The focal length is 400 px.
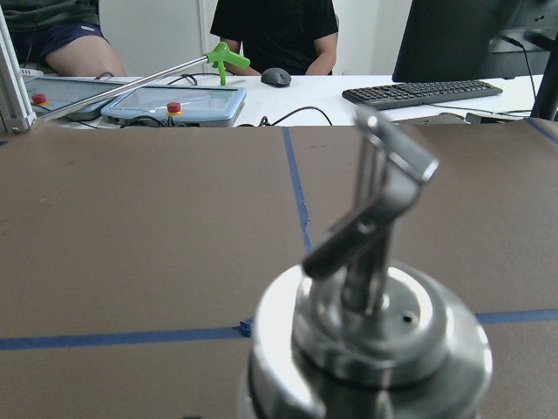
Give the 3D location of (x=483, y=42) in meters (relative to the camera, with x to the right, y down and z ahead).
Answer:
(0.366, -0.298, 0.724)

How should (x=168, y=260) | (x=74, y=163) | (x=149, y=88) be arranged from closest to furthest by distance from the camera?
(x=168, y=260) < (x=74, y=163) < (x=149, y=88)

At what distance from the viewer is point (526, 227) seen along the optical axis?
41.6 centimetres

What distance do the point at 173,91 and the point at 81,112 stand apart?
0.229 meters

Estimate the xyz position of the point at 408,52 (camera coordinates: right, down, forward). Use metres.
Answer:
(0.220, -0.266, 0.691)

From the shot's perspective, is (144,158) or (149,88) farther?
(149,88)

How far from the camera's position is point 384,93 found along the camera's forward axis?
1068 mm

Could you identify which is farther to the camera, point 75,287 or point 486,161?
point 486,161

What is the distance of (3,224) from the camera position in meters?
0.402

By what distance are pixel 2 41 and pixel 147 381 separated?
1.620 feet

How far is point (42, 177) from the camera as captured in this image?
48.4 centimetres

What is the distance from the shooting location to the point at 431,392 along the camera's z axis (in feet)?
0.444

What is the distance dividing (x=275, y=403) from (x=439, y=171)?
17.60 inches

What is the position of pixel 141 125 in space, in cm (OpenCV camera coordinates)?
(-30.4, -18.2, 88.6)

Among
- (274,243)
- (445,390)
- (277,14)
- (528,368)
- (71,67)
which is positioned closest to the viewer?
(445,390)

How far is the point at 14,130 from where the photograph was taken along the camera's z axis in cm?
57.1

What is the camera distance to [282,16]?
1.610 m

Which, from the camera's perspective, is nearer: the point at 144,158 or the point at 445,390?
the point at 445,390

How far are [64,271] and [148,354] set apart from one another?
12.6 cm

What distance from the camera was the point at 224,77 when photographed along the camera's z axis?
3.818ft

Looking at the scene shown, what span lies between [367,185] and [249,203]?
12.35 inches

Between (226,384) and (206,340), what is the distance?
38 millimetres

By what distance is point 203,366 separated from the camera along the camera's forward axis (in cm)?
27.0
